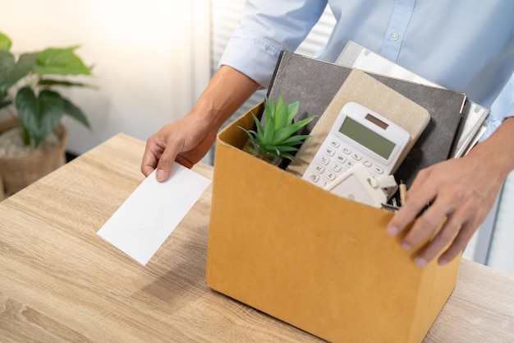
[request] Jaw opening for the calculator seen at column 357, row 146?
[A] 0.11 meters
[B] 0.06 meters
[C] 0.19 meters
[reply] A
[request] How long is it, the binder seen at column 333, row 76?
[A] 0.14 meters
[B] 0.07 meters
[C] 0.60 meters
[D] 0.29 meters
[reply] D
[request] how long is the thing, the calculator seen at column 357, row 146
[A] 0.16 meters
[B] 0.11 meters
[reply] A
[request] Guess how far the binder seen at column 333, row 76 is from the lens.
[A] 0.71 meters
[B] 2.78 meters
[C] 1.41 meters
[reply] C
